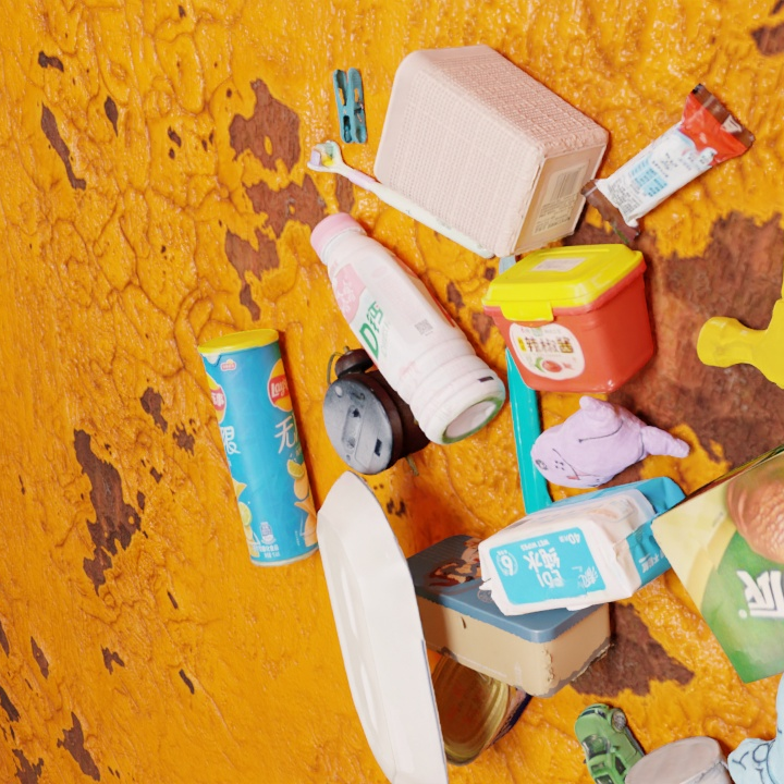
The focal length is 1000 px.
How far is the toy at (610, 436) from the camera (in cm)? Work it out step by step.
Edges: (545, 480), (674, 436)
Physical span across the view ≈ 9.0 cm
Span in pixels = √((674 − 545)² + (480 − 436)²) = 136 px
Distance = focal length × physical span ÷ span in pixels = 1000 × 9.0 ÷ 136 = 66.2 cm
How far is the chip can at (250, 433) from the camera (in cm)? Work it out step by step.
Edges: (235, 332), (292, 562)
Physical span across the view ≈ 21.8 cm
Span in pixels = √((292 − 235)² + (562 − 332)²) = 237 px
Distance = focal length × physical span ÷ span in pixels = 1000 × 21.8 ÷ 237 = 92.0 cm
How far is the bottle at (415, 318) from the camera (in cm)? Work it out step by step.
Edges: (316, 226), (480, 429)
Physical span across the view ≈ 19.6 cm
Span in pixels = √((480 − 316)² + (429 − 226)²) = 261 px
Distance = focal length × physical span ÷ span in pixels = 1000 × 19.6 ÷ 261 = 75.1 cm
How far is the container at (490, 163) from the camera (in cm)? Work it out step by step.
Edges: (392, 87), (582, 209)
Physical span across the view ≈ 14.1 cm
Span in pixels = √((582 − 392)² + (209 − 87)²) = 226 px
Distance = focal length × physical span ÷ span in pixels = 1000 × 14.1 ÷ 226 = 62.4 cm
